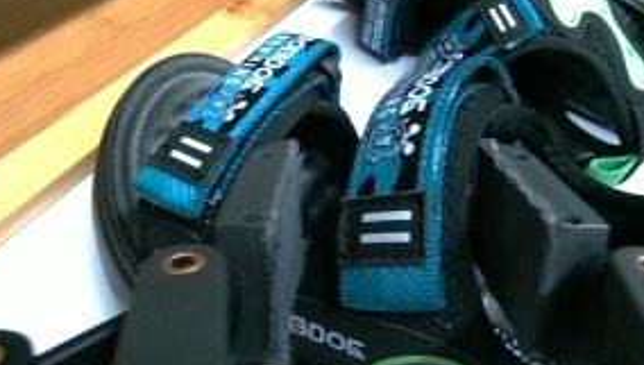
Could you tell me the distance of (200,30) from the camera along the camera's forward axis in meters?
0.22

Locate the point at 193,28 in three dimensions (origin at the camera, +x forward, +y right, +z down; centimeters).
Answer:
(22.8, -6.0, -7.3)

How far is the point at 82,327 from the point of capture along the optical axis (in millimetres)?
145

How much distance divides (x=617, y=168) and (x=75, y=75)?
0.21 metres

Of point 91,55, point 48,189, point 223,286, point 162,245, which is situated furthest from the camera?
point 91,55

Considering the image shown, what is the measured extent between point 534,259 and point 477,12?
0.13m

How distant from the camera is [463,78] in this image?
9.4 centimetres

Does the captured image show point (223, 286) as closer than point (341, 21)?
Yes

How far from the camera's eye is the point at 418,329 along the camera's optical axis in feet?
0.30

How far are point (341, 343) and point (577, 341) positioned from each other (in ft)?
0.14

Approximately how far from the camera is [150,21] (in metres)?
0.23

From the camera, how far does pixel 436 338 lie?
91mm

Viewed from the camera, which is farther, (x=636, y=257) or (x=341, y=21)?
(x=341, y=21)

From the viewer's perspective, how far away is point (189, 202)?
0.10 metres

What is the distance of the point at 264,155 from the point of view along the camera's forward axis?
9.5 cm

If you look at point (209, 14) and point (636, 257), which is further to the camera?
point (209, 14)

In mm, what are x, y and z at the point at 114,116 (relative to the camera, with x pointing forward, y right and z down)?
(155, -65, -21)

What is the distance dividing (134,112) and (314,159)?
0.06 metres

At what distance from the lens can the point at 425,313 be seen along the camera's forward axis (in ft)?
0.30

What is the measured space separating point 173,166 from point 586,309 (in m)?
0.09

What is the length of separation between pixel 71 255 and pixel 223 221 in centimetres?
10.7

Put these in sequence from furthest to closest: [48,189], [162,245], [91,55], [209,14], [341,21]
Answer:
[341,21]
[209,14]
[91,55]
[48,189]
[162,245]

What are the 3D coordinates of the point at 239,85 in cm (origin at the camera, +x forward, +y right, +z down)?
(13.2, -2.2, -2.6)
